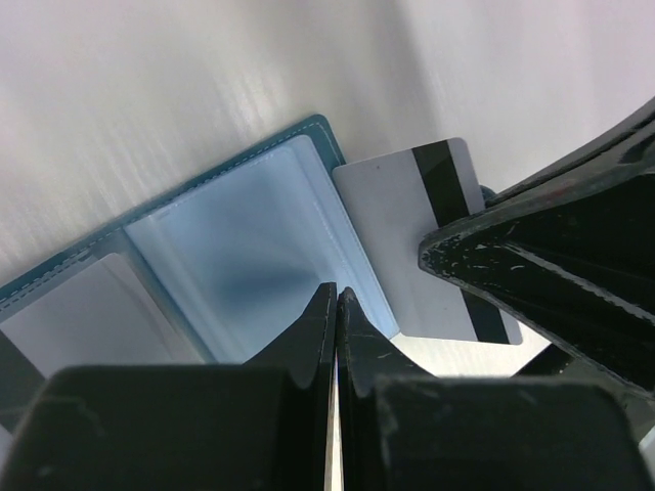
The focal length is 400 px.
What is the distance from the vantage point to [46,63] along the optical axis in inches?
4.56

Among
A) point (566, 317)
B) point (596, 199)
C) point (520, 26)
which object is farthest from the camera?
point (520, 26)

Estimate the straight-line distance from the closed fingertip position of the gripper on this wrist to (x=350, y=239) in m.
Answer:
0.03

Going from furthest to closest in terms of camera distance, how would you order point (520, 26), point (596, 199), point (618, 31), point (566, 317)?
point (618, 31) → point (520, 26) → point (566, 317) → point (596, 199)

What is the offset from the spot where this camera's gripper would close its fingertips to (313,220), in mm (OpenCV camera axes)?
(-8, -29, 8)

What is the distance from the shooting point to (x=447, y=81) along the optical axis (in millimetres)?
178

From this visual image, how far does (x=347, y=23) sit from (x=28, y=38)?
10.4 centimetres

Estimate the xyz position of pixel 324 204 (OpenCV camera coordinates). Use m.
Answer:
(-0.003, -0.017, 0.159)

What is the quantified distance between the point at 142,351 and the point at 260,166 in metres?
0.07

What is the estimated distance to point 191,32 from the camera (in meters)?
0.13

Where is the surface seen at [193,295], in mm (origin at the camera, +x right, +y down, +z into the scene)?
(-49, 17, 141)

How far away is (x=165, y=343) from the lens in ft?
0.45

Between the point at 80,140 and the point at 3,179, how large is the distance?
0.02m

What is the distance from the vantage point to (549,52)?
7.94 inches

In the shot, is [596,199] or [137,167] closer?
[596,199]

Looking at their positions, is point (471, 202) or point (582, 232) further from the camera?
point (471, 202)

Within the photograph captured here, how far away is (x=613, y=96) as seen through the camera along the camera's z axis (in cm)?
23.0

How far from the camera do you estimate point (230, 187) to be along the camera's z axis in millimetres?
140

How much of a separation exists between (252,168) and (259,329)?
0.06 meters

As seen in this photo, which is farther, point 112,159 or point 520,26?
point 520,26

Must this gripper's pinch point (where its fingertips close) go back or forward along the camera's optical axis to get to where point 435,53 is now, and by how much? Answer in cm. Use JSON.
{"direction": "forward", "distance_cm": 2.4}

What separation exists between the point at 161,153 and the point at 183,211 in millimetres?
20

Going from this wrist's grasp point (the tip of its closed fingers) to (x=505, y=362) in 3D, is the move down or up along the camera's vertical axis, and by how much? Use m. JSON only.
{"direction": "down", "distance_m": 0.048}

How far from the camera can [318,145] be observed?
156mm

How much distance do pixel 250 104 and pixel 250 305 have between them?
0.240 feet

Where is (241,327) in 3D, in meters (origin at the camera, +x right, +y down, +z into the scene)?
(-0.034, 0.031, 0.149)

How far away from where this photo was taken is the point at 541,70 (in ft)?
0.66
